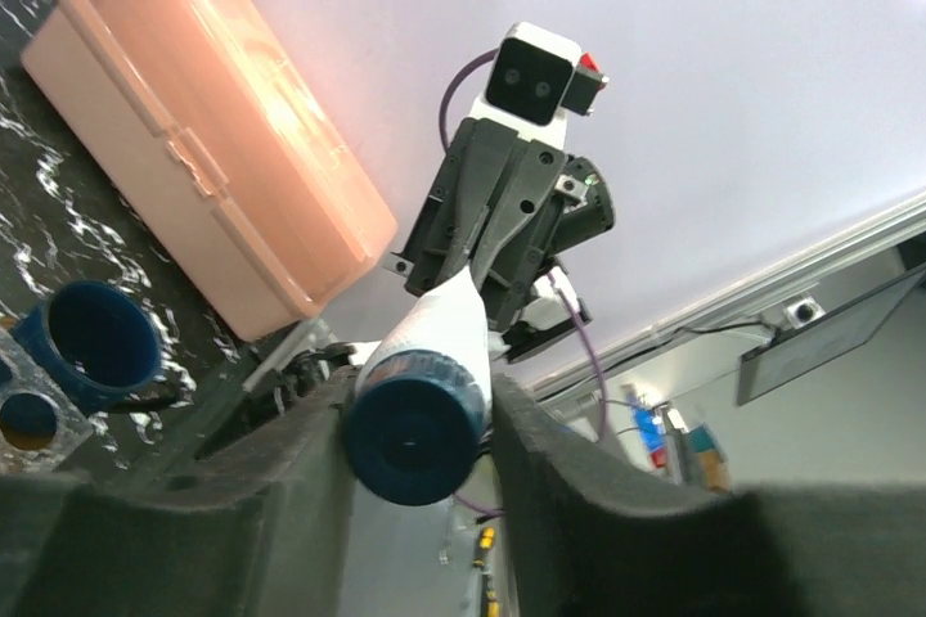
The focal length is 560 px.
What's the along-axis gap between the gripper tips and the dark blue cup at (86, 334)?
18.0 centimetres.
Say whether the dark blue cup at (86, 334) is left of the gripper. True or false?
True.
